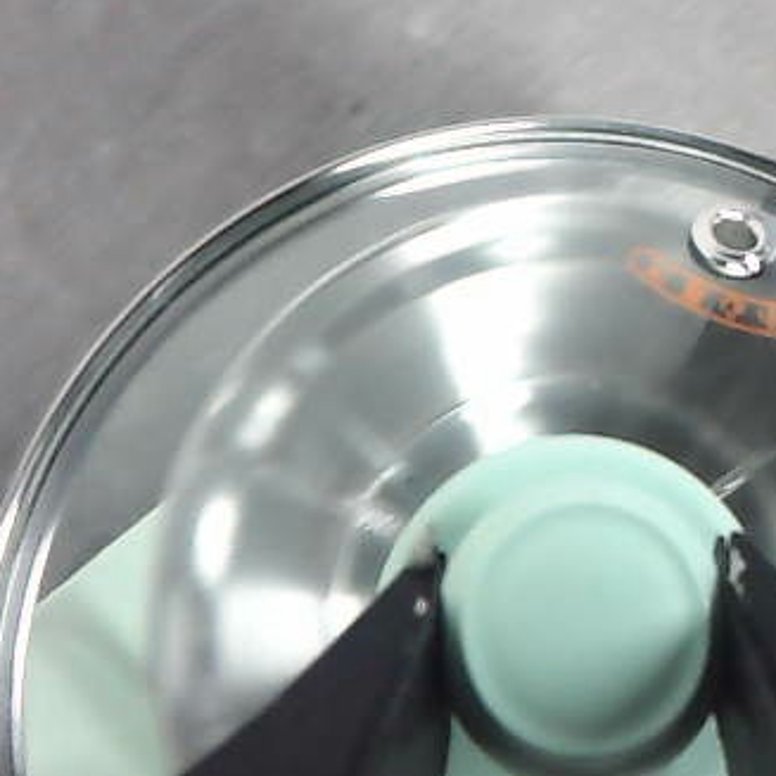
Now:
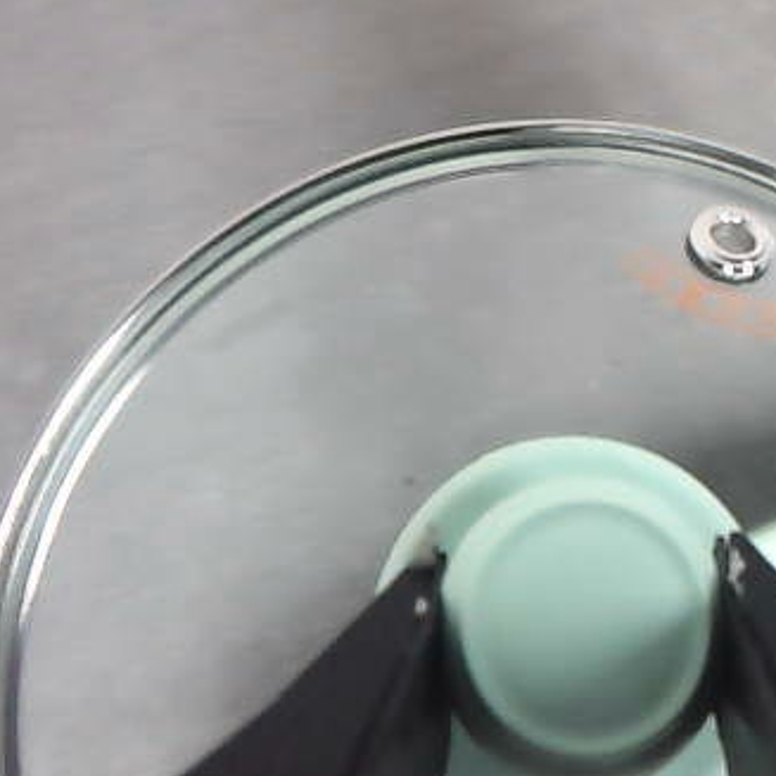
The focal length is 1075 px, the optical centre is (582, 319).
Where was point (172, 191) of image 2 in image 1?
out of view
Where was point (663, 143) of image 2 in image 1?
moved
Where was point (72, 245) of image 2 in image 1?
out of view
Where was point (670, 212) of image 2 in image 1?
moved
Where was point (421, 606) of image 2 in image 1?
on the gripper
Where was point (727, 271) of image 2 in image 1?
moved
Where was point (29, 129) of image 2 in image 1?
out of view
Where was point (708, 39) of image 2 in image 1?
out of view
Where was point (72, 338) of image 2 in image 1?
out of view
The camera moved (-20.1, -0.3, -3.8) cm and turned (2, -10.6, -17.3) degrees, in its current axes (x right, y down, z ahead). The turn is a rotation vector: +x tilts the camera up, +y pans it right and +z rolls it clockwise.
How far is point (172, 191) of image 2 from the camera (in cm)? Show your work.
Match in image 1: out of view, so can't triangulate
Depth by eye ≈ 43.8 cm
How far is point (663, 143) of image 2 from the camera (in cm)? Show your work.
Match in image 1: it moved, so can't triangulate
Depth by eye ≈ 17.0 cm
